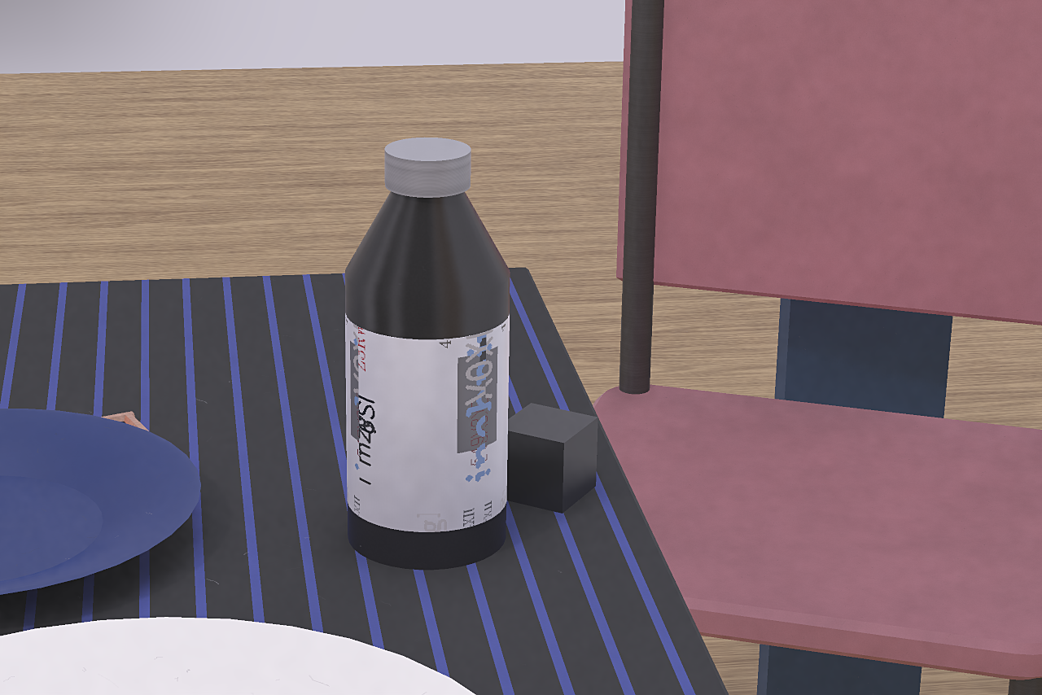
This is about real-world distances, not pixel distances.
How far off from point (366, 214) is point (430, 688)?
3.401m

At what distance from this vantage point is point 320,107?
15.619ft

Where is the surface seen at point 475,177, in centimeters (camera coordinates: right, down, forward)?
(-8.6, -31.6, 431.1)

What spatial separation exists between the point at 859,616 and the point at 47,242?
2491 mm

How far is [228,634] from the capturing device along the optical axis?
0.745 m

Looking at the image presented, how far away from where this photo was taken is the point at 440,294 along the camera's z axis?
79.3 cm

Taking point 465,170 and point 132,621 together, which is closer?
point 132,621

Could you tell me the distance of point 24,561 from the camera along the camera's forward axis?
82.1cm

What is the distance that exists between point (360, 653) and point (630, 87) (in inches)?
51.53

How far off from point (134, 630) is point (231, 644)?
0.032m

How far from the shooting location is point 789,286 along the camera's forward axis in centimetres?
202.4

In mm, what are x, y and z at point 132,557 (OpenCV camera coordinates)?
(-140, 76, 834)

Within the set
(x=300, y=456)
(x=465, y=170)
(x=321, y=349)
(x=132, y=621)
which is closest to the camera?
(x=132, y=621)

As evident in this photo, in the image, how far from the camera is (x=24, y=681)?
2.369 feet

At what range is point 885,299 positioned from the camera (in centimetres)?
200.5

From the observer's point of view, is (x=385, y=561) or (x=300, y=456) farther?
(x=300, y=456)

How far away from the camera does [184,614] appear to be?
2.603 feet
